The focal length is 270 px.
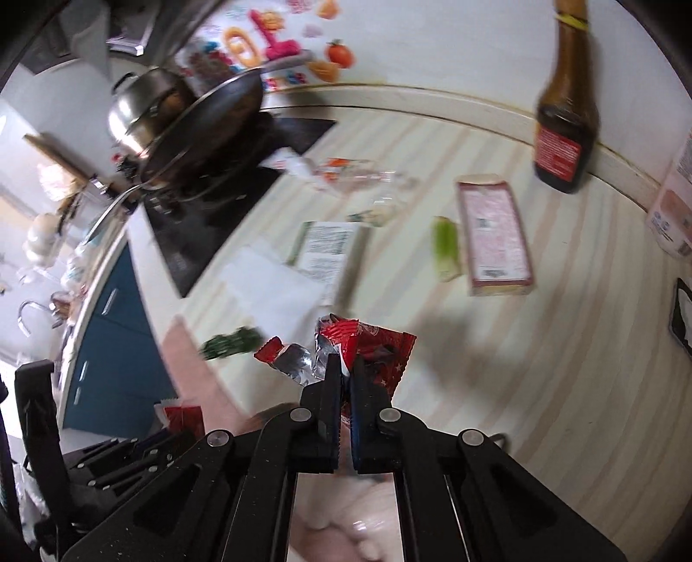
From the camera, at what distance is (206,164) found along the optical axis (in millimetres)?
346

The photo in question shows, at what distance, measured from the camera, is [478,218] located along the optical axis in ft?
0.752

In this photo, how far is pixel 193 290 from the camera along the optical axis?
36.8 cm

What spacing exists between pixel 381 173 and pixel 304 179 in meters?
0.106

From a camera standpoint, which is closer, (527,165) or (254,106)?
(527,165)

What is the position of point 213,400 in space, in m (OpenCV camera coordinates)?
(-0.158, 0.130, 0.281)

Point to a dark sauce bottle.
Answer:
(565,117)

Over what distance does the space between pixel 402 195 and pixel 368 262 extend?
0.299 ft

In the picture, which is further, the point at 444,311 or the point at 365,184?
the point at 365,184

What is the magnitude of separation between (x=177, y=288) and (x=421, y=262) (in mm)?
387

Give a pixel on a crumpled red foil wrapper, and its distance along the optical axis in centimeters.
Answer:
[368, 346], 12.4 centimeters

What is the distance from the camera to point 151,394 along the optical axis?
1.118m

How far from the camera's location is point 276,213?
347 millimetres

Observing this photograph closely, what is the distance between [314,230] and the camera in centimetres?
28.6

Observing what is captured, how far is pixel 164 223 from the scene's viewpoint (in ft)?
1.730

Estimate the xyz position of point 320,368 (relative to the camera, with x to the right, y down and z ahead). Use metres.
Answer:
(-0.011, 0.037, 0.130)

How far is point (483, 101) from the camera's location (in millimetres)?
263

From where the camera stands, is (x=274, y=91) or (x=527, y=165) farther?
(x=274, y=91)

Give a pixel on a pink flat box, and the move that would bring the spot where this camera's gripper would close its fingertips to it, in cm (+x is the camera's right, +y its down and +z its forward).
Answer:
(495,238), offset (14.0, -8.8, 8.6)

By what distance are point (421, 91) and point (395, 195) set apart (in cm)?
20.4

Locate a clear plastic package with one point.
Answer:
(363, 177)
